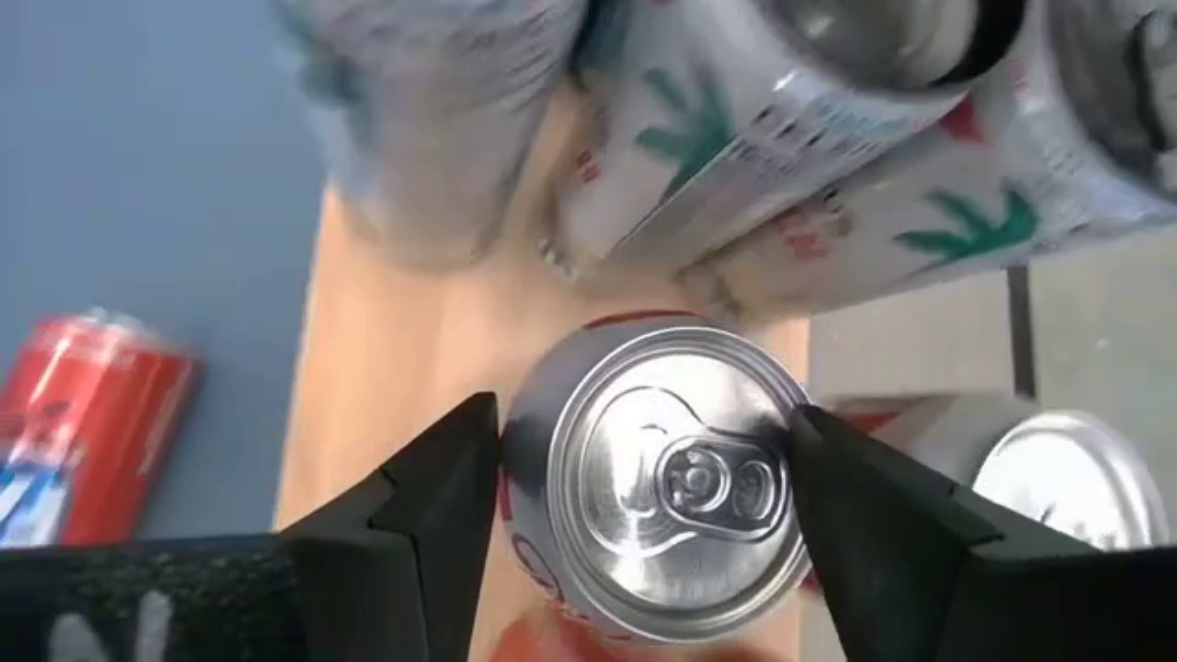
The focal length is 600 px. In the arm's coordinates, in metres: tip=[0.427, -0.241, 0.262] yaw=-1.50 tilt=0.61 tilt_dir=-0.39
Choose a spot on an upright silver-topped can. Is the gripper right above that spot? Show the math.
Upright silver-topped can: at (679, 482)
Spot straight below the gripper: (651, 435)
Offset right in the picture ≈ 0.000 m
Offset up in the picture ≈ -0.008 m
Picture right, in the arm's axes = (cos(yaw), sin(yaw)) = (cos(-1.50), sin(-1.50)) = (0.071, -0.997)
Picture up, in the arm's axes = (-sin(yaw), cos(yaw)) = (0.997, 0.071)
Move = offset right × picture right + offset up × picture up = 0.000 × (0.071, -0.997) + (-0.008) × (0.997, 0.071) = (-0.008, -0.001) m
New position = tip + move = (0.427, -0.241) + (-0.008, -0.001) = (0.419, -0.242) m
Distance to move = √((-0.008)² + (-0.001)²) = 0.008 m
Lined up (within 0.02 m)? 0.008 < 0.02, so yes
